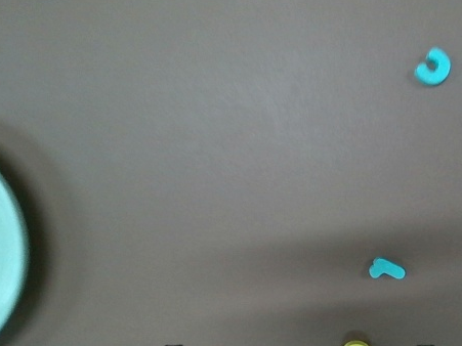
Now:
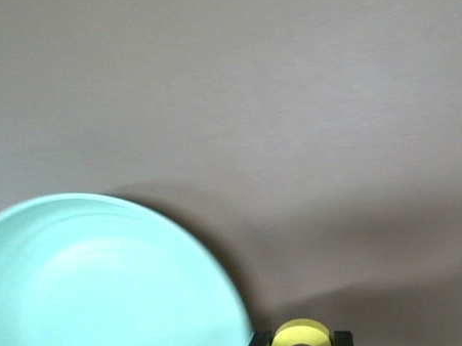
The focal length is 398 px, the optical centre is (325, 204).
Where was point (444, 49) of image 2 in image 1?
[208, 41]
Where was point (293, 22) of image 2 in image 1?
[95, 1]
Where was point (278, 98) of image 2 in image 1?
[77, 59]
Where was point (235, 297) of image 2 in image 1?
[11, 208]
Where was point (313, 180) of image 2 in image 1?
[100, 128]
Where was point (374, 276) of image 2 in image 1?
[141, 210]
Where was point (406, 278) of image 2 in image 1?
[165, 214]
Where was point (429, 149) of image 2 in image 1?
[191, 116]
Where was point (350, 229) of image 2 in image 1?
[125, 170]
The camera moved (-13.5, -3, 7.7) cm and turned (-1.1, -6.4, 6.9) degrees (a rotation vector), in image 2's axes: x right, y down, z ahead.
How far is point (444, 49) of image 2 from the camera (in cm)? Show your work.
In image 1: (208, 41)
Lens distortion: small
Corrected for the turn = (208, 41) rotated by (1.1, 6.4, -6.9) degrees = (236, 49)
Disparity in x = 236 - 444 = -208 px
Pixels from centre = 236 - 325 = -89 px
Depth = (focal length · move right - pixels from centre · move ahead) / disparity = (398 · (-13.5) - (-89) · 7.7) / (-208) = (-5373 - (-685.3)) / (-208) = -4687.7 / (-208) = 22.5 cm
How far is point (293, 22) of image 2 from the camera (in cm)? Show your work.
In image 1: (95, 1)
Lens distortion: small
Corrected for the turn = (95, 1) rotated by (1.1, 6.4, -6.9) degrees = (128, 29)
Disparity in x = 128 - 293 = -165 px
Pixels from centre = 128 - 325 = -197 px
Depth = (focal length · move right - pixels from centre · move ahead) / disparity = (398 · (-13.5) - (-197) · 7.7) / (-165) = (-5373 - (-1516.9)) / (-165) = -3856.1 / (-165) = 23.4 cm
